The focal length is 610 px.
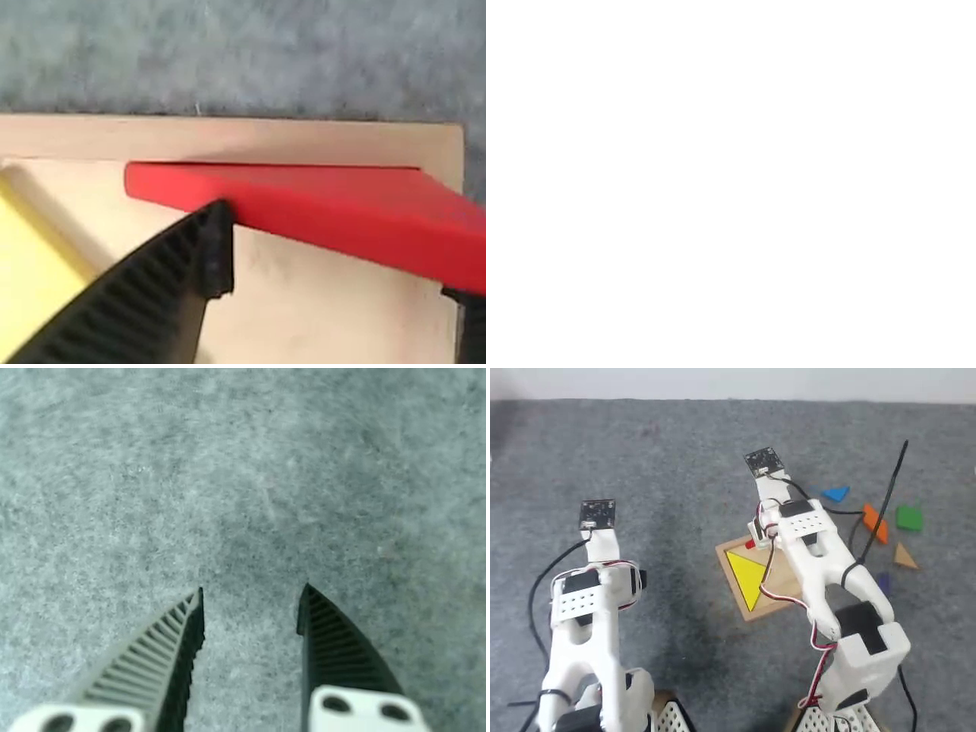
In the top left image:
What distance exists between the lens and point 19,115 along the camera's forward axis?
0.471ft

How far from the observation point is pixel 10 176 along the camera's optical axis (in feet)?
0.498

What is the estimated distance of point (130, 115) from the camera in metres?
0.145

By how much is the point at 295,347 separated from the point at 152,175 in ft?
0.187

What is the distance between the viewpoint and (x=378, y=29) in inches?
5.65

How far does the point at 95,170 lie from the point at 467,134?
91 mm

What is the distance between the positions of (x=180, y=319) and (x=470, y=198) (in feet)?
0.279

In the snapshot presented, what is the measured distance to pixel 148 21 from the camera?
14.6cm

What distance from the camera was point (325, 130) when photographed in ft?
0.463

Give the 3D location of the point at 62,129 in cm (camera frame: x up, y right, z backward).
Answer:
(1.2, -4.1, -14.3)

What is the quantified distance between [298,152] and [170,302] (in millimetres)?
54

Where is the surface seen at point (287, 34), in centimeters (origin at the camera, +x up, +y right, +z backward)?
(3.6, 1.1, -14.5)

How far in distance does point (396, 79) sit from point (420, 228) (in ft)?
0.210

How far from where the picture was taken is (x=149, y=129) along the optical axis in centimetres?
14.2

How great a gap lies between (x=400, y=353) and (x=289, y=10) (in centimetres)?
9.0

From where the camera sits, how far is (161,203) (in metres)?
0.141

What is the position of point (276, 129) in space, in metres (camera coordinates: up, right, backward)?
(0.012, 0.008, -0.141)

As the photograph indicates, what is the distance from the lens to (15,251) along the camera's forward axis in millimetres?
150
